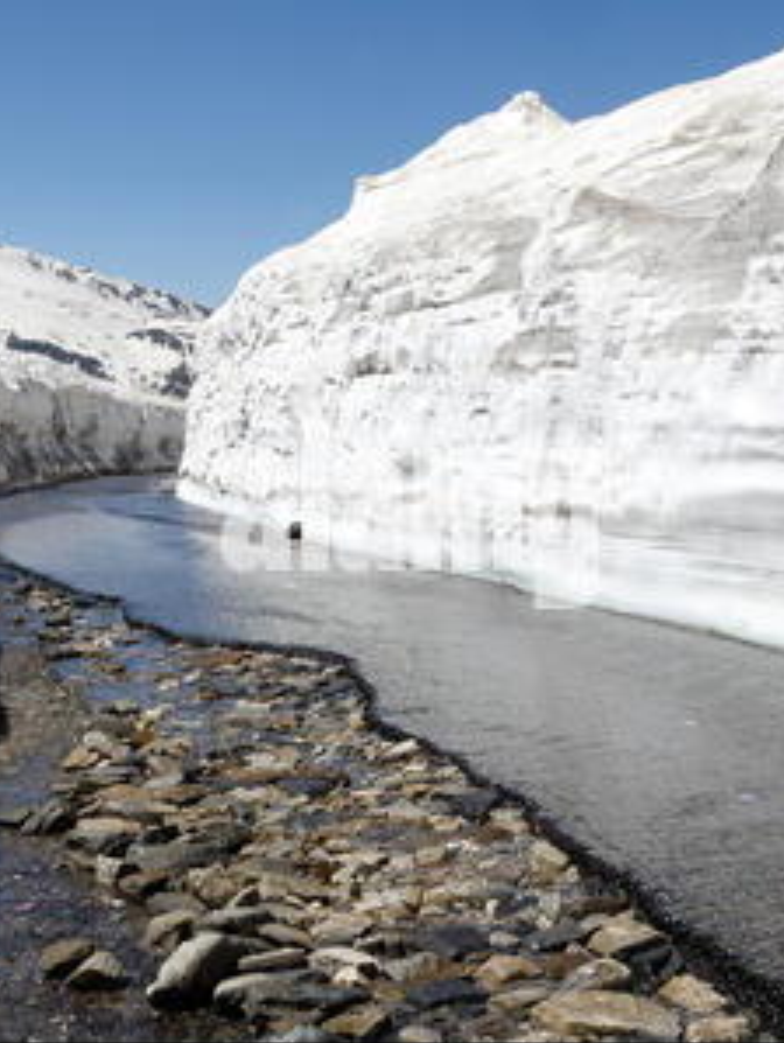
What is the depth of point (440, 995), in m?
4.145
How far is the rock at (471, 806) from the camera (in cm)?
603.5
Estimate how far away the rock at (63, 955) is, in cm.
441.4
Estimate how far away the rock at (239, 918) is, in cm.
461.7
